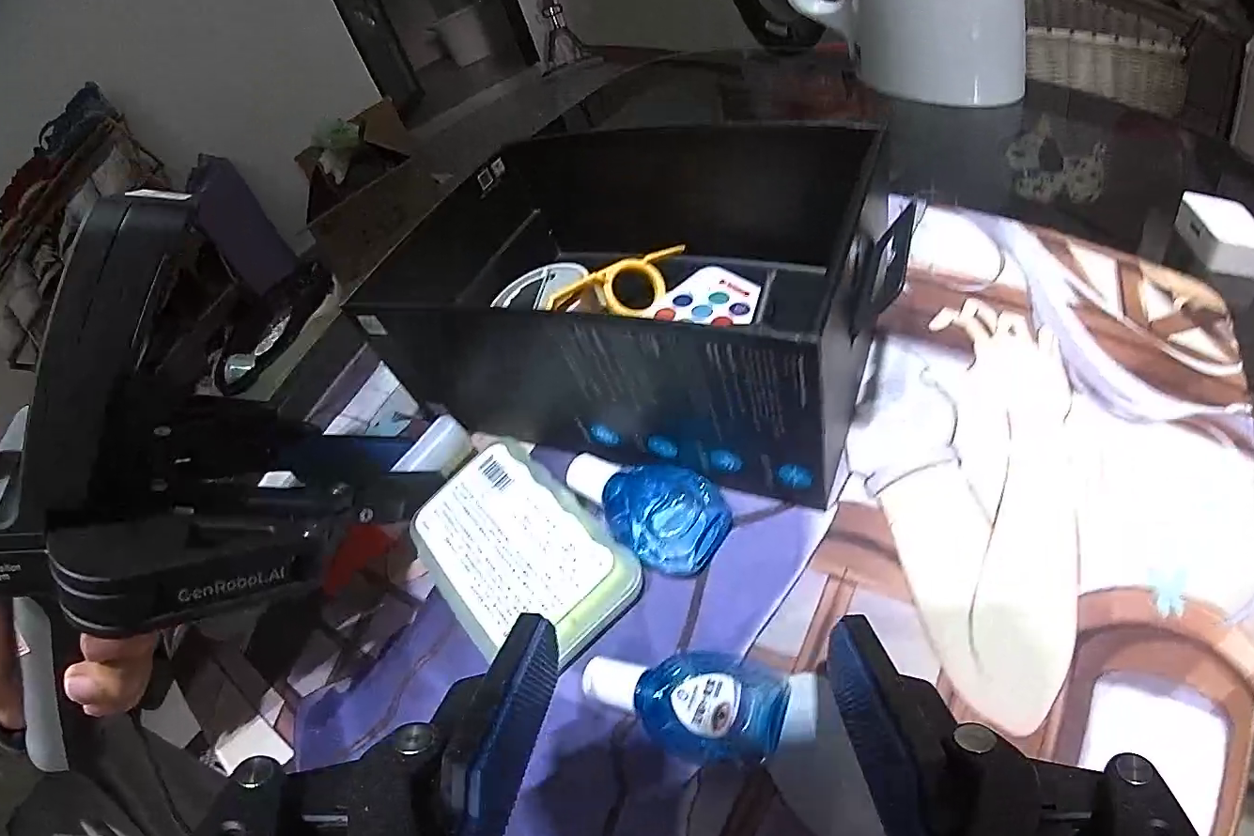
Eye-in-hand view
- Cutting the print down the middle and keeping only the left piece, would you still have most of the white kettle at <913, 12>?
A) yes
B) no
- B
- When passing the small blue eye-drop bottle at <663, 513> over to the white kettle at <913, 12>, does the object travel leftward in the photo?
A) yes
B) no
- B
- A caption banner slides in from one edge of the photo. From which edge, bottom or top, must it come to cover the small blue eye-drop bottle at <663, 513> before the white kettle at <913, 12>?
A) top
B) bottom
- B
